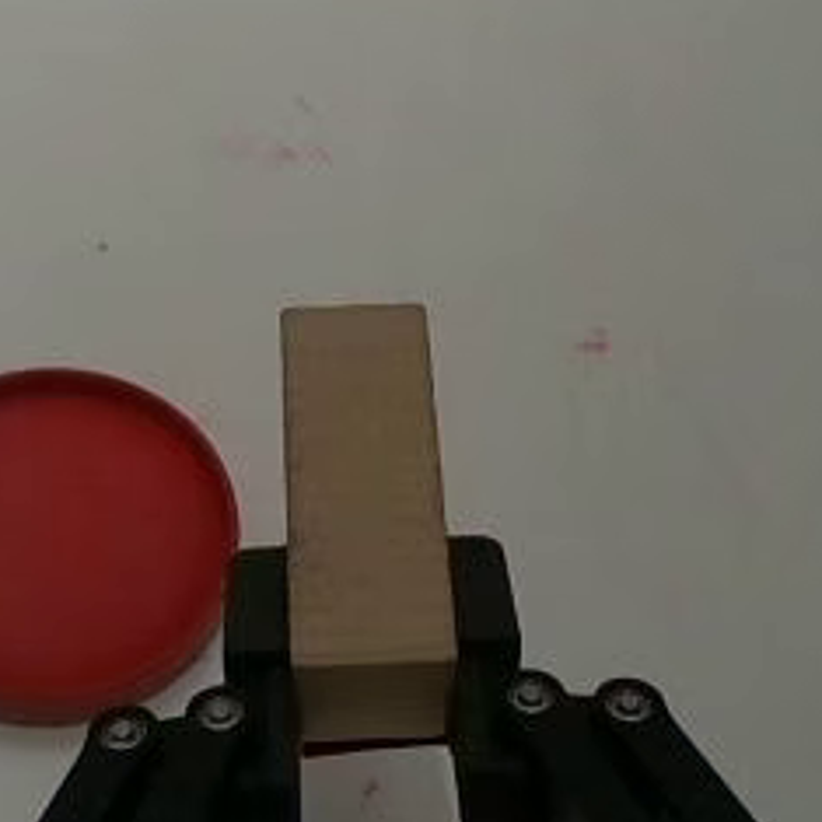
The physical width of the stamp comes out to 19 millimetres.
The camera is separated from the stamp by 163 millimetres.
From one end to the other, the stamp is roughly 53 millimetres.
